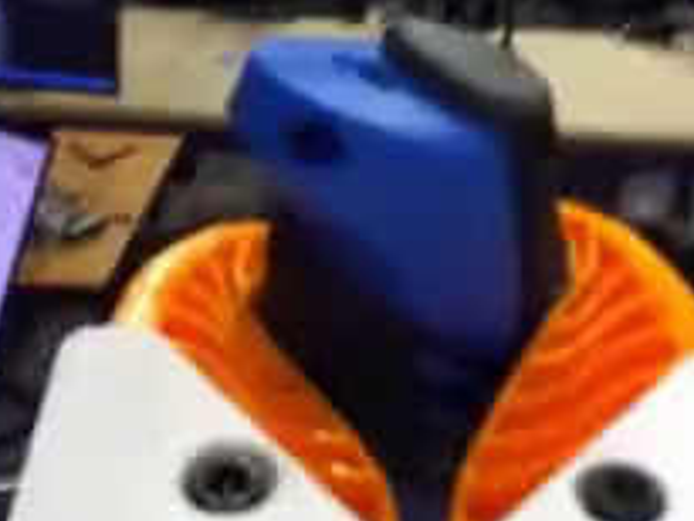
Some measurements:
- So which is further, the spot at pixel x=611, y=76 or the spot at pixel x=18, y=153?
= spot at pixel x=611, y=76
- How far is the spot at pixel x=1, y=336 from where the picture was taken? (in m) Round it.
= 1.0
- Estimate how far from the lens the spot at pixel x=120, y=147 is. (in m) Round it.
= 1.9
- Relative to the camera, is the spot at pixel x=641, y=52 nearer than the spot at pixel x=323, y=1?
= yes
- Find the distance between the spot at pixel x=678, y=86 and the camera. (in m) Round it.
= 2.5
